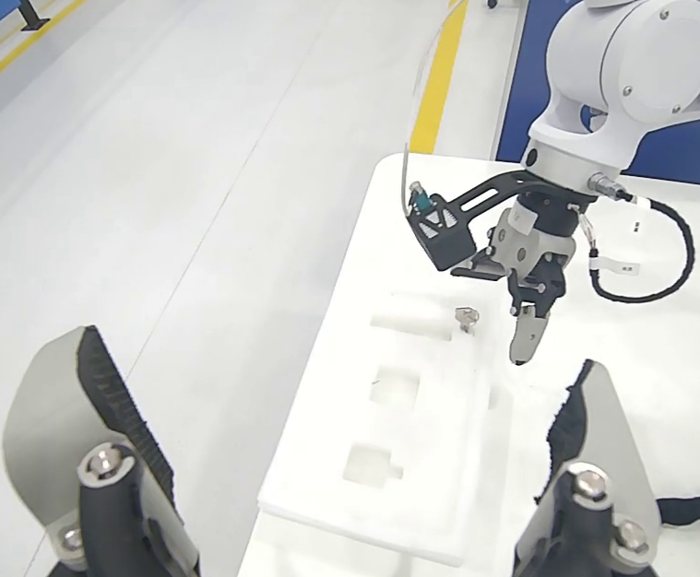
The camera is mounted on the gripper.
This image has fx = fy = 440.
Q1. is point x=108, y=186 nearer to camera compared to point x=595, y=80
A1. No.

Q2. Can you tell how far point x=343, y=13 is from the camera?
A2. 248 cm.

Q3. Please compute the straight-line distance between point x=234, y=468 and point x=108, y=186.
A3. 128 cm.

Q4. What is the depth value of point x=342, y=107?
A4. 195 cm.

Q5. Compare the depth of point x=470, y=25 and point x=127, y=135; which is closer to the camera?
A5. Point x=127, y=135.

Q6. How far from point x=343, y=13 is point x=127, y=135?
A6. 133 cm.

